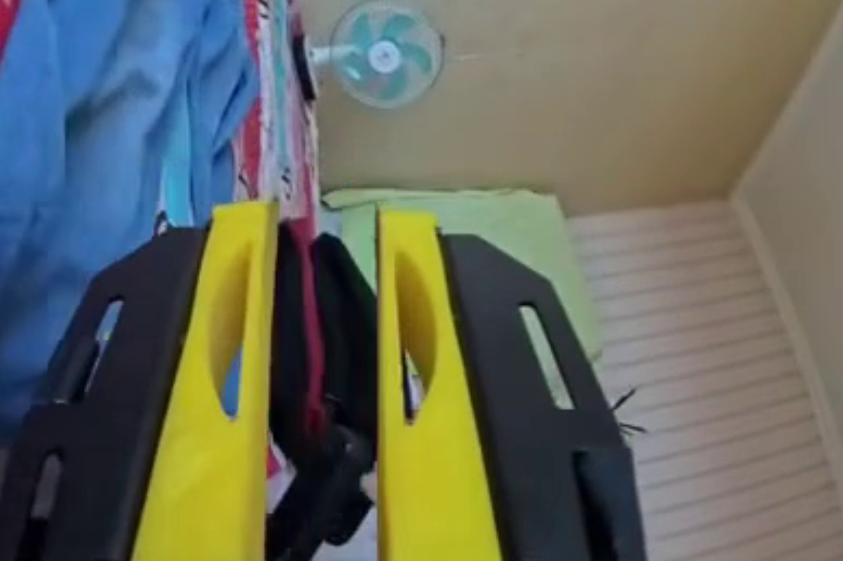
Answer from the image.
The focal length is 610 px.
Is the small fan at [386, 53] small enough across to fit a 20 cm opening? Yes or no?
No.

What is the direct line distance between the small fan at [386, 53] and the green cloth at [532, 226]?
About 128 cm.

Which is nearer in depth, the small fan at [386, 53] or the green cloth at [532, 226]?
The small fan.

